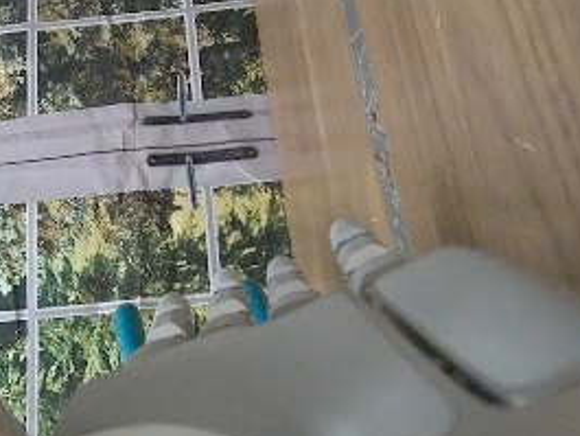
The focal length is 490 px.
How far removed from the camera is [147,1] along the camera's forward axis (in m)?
0.590

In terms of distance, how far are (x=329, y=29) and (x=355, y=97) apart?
0.206 ft

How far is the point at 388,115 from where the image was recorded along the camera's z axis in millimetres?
277

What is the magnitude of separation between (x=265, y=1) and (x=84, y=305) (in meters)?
0.358

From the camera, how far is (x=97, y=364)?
470 millimetres

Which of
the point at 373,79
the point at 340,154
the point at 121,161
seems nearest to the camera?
the point at 373,79

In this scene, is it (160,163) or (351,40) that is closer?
(351,40)

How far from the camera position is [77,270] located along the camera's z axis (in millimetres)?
486

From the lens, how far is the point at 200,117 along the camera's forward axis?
559 mm

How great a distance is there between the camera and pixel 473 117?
20.7 cm

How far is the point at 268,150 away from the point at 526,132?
0.398 metres

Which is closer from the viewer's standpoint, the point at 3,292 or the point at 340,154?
the point at 340,154

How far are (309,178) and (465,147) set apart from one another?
23.1 cm

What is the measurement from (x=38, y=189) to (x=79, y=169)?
0.170 feet

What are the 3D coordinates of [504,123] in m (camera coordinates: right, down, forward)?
(0.067, -0.029, 0.191)

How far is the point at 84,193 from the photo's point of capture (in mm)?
506

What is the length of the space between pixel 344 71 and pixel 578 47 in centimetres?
18.3

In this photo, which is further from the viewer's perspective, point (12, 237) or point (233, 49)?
point (233, 49)

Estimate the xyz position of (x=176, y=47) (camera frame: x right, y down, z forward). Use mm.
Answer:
(-138, -193, 579)

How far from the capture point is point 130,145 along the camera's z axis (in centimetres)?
53.2

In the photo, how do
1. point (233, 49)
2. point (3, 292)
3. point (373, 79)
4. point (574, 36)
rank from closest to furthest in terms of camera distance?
1. point (574, 36)
2. point (373, 79)
3. point (3, 292)
4. point (233, 49)

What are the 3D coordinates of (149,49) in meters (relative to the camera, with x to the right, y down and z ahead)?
(-0.170, -0.191, 0.571)

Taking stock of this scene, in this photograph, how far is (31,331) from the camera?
460 millimetres
